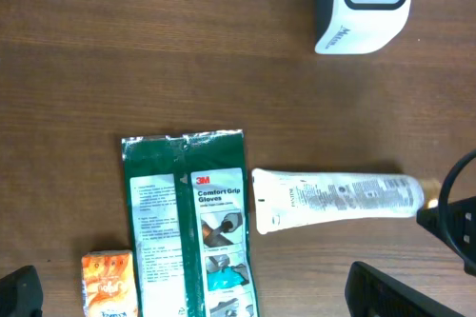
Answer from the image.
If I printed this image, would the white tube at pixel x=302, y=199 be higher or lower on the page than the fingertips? Higher
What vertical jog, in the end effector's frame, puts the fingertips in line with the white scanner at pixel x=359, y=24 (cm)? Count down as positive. -7.0
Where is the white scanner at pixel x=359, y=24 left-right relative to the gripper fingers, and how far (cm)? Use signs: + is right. +18.0
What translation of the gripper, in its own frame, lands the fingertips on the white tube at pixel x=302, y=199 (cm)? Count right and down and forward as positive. (+12.2, +11.2, +23.4)
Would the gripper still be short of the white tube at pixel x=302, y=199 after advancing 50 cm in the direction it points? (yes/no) No
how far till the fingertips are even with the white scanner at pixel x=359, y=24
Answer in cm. 30.5
